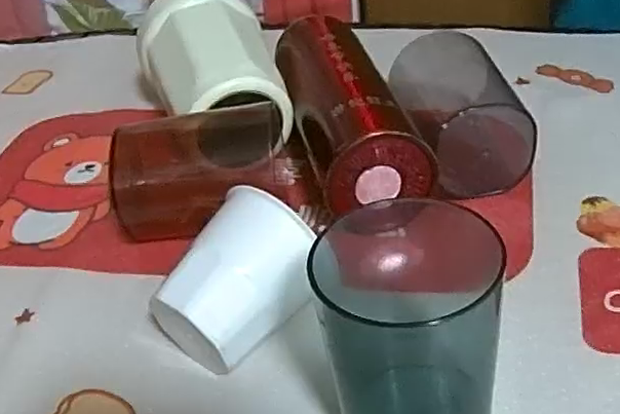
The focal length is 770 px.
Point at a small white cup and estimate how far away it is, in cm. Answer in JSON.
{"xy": [235, 278], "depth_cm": 32.1}
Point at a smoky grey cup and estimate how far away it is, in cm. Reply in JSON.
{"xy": [460, 113], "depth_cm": 40.0}
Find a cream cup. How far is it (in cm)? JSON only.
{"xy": [208, 47], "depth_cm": 44.5}
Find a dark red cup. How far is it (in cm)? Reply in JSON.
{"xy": [352, 123], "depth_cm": 39.3}
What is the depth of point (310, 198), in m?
0.44
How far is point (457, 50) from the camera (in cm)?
45.2
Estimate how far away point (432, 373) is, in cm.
25.8
